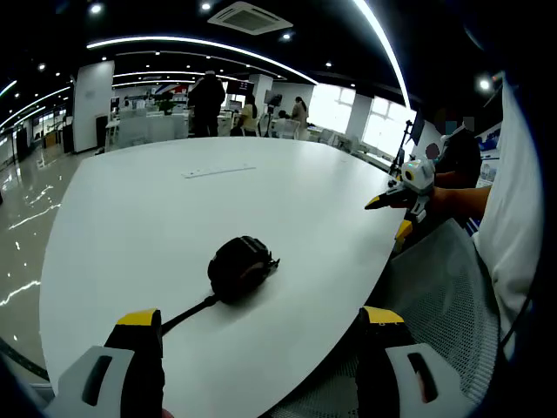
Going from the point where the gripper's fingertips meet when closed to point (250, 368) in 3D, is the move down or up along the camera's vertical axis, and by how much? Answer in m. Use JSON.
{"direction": "down", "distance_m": 0.119}

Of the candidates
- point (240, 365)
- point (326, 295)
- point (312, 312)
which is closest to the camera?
point (240, 365)

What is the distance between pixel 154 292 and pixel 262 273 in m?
0.166

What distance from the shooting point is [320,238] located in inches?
16.32

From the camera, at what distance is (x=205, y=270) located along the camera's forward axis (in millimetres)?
279

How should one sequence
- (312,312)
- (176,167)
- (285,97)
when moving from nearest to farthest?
(312,312) → (176,167) → (285,97)

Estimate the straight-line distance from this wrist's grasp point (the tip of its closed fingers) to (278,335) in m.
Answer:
0.137

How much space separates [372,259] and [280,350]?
1.002 ft

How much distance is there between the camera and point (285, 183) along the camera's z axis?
0.641m

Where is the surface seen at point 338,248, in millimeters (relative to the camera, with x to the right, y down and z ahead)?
(159, 62, 395)

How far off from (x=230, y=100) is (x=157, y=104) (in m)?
1.597

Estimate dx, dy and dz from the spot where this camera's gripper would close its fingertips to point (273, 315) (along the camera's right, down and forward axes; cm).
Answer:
(0.3, 7.6, 12.3)

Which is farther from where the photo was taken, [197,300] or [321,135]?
[321,135]

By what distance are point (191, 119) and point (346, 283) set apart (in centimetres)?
353.3

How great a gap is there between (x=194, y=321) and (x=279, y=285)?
14.5 centimetres

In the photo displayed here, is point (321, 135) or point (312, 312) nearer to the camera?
point (312, 312)

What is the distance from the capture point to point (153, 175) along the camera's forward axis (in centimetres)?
51.4

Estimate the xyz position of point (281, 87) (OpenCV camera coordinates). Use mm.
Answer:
(491, -5222, 5828)

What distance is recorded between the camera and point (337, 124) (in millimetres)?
5135

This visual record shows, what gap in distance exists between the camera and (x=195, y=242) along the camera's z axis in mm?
325

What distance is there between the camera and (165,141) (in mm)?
890

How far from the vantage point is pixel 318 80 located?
4.867 meters

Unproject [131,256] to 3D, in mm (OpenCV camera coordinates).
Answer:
(-241, 62, 255)

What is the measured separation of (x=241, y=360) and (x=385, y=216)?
0.694 meters

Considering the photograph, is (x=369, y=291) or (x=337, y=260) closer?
(x=369, y=291)

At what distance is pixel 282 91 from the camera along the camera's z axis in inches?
231.57

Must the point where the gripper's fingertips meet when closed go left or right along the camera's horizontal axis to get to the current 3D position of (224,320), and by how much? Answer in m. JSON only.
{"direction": "left", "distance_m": 0.063}
